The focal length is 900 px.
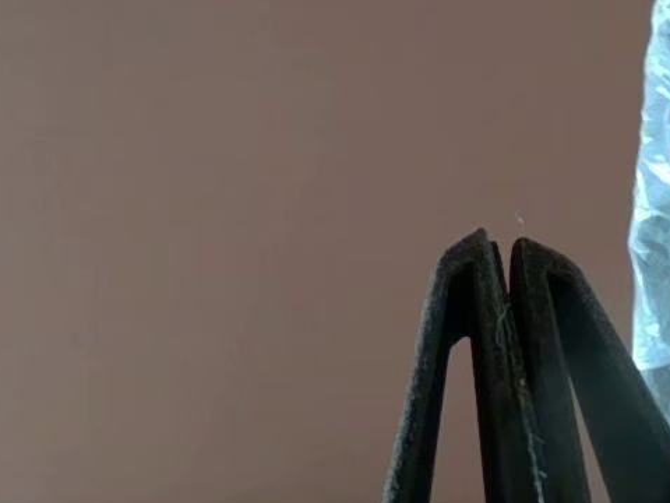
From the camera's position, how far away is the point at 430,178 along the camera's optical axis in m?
0.71

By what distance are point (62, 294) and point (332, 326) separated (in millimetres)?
224

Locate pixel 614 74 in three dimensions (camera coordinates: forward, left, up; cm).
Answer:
(67.1, -21.4, 13.5)

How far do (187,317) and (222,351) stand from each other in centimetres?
4.0

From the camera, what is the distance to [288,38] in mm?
697

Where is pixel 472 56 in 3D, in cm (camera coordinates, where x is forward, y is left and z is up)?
(68.3, -10.6, 14.7)

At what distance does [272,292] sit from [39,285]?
0.628 ft

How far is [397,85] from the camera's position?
0.69 metres

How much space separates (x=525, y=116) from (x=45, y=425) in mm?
483

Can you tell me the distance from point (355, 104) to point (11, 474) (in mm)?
446

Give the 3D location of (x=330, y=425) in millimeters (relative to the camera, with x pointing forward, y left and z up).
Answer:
(775, 3, -150)

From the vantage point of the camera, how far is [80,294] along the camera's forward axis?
76.7 centimetres

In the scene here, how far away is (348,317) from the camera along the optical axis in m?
0.75

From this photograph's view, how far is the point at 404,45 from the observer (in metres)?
0.69

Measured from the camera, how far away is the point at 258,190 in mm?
729

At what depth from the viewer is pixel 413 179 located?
71.2 centimetres

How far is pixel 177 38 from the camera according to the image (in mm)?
708

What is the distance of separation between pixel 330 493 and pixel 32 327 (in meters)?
0.29
